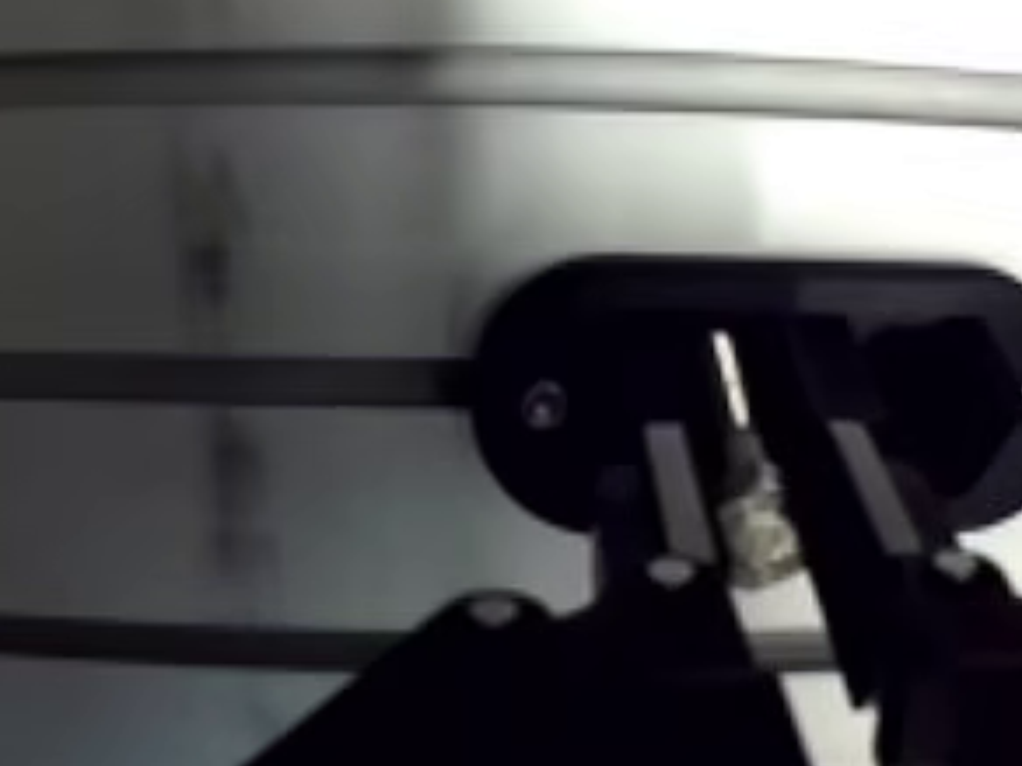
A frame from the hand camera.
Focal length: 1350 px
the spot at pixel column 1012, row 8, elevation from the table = 0 millimeters
